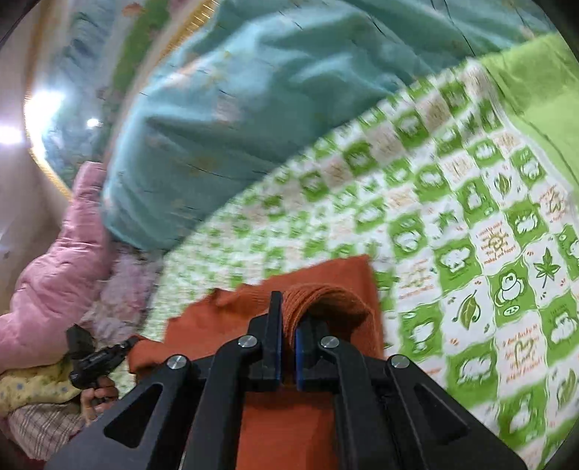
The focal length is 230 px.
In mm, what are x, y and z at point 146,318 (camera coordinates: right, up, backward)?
(-448, -258, -580)

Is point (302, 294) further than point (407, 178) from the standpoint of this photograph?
No

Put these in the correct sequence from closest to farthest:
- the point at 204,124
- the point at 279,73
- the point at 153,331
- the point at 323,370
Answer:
1. the point at 323,370
2. the point at 279,73
3. the point at 204,124
4. the point at 153,331

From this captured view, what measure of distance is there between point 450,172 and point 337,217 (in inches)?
5.69

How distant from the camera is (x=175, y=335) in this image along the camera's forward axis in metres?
0.372

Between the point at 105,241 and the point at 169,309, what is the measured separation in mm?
404

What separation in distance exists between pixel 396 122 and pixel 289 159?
0.173 metres

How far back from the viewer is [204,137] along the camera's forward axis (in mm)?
337

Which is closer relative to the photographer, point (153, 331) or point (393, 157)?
point (393, 157)

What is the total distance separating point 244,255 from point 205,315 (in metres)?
0.126

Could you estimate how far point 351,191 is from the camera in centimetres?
27.8

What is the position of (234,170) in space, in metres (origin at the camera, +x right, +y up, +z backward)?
(-0.096, 0.113, -0.382)

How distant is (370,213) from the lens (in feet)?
0.772

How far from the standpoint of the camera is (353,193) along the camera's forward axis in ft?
0.897

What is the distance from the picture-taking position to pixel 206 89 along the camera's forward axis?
28.8 centimetres

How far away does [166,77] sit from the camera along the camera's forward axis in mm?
307

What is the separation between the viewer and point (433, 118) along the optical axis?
0.658ft
